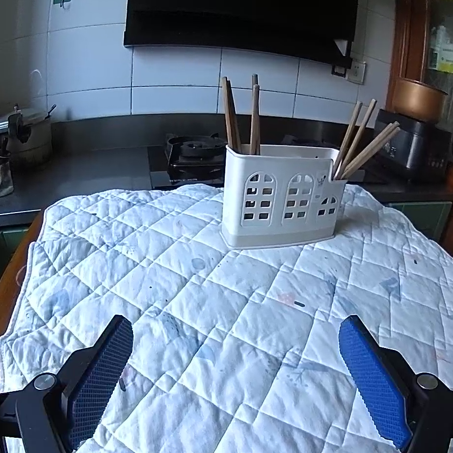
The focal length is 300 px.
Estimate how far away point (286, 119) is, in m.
1.18
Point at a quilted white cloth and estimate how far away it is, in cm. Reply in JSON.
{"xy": [238, 442], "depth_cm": 19.9}
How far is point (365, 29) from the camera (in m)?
1.06
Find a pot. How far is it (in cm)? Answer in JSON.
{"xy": [416, 100], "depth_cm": 88.7}
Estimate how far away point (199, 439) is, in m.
0.20
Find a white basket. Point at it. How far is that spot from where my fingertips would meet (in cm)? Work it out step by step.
Where the fingertips would meet: pixel (235, 317), depth: about 13.1 cm
White basket: pixel (282, 198), depth: about 42.8 cm
Ahead = object depth - fingertip depth = 42.8 - 13.1 = 29.7 cm
Right of the fingertips: about 6.7 cm
Down from the fingertips: about -9.1 cm
Straight-line distance = sqrt(ahead^2 + right^2 + down^2) = sqrt(29.7^2 + 6.7^2 + (-9.1)^2) = 31.8 cm
